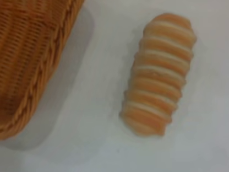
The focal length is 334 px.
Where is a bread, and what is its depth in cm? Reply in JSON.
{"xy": [158, 74], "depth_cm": 37.1}
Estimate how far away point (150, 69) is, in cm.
37.3
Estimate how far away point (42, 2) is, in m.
0.416
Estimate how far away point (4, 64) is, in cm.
42.1
